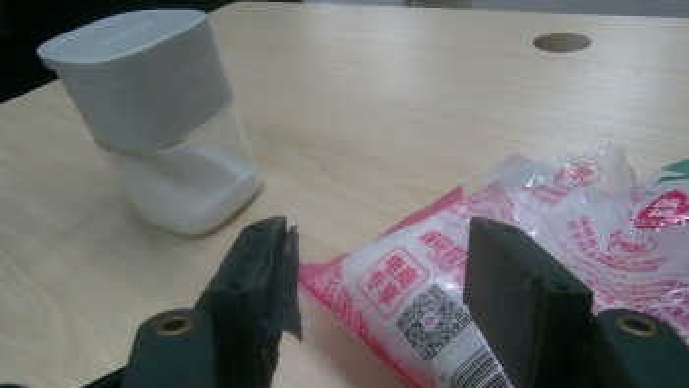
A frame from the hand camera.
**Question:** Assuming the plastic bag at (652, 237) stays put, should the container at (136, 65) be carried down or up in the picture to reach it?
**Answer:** Down

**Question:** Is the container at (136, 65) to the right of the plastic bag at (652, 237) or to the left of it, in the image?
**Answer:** Left

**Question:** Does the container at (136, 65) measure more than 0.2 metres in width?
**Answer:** No

